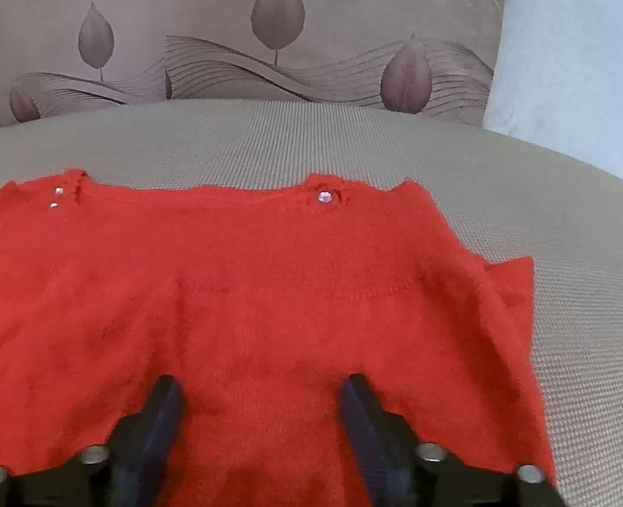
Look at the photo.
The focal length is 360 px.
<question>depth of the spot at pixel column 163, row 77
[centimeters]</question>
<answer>Approx. 36.3 cm</answer>
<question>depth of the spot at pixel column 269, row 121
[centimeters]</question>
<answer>Approx. 33.0 cm</answer>
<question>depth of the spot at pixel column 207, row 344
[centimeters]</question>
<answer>Approx. 13.1 cm</answer>
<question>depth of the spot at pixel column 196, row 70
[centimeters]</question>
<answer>Approx. 35.0 cm</answer>
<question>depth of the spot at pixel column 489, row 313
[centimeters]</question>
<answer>Approx. 12.2 cm</answer>
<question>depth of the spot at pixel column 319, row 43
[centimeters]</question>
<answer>Approx. 32.8 cm</answer>
